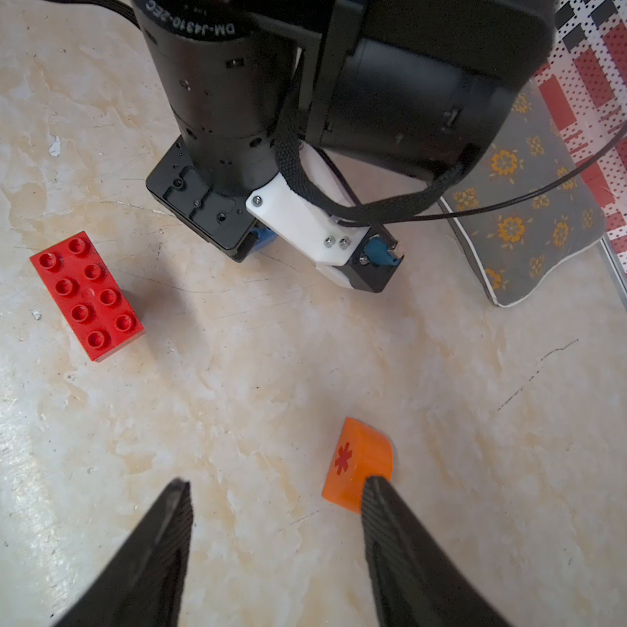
left or right from the gripper to the wide red studded plastic brick: left
left or right from the gripper to the red asterisk: right
gripper advance to level with the wide red studded plastic brick (centimetres): 11.9
the red asterisk offset from the jaw tips along pointing direction (centimetres): 14.8
